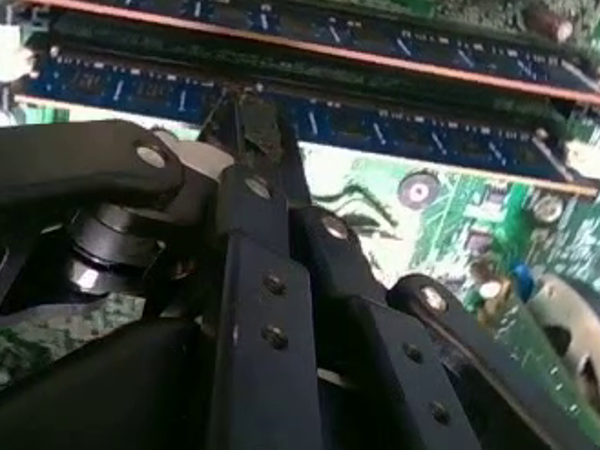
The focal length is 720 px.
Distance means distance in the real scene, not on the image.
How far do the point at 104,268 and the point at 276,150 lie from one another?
46mm

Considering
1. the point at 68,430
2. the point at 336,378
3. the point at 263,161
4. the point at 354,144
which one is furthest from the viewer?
the point at 354,144

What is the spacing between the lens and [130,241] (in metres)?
0.10

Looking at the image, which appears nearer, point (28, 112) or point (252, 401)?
point (252, 401)

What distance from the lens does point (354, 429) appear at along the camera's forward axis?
8.7 centimetres

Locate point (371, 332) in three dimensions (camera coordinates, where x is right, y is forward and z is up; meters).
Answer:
(0.009, 0.095, -0.014)

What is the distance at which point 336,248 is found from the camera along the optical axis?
118 millimetres

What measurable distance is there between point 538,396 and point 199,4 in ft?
0.34

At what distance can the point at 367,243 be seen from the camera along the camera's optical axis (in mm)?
220

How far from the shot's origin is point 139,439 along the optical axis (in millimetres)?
70

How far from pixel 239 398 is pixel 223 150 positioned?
0.07 m

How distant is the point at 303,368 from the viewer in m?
0.08

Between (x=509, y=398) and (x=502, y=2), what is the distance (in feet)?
0.38

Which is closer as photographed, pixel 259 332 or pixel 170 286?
pixel 259 332

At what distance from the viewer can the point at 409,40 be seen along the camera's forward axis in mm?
169

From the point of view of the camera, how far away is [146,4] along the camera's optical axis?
5.91 inches

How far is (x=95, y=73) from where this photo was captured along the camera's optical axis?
16.5cm

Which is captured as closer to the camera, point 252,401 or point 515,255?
point 252,401

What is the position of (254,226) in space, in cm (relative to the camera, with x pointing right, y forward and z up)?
(-0.7, 10.4, 0.0)

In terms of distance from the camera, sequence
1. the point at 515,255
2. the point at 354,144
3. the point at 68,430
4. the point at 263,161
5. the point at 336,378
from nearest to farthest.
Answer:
the point at 68,430 < the point at 336,378 < the point at 263,161 < the point at 354,144 < the point at 515,255

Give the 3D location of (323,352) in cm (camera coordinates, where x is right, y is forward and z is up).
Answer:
(0.3, 10.3, -1.8)

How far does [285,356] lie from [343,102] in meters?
0.11
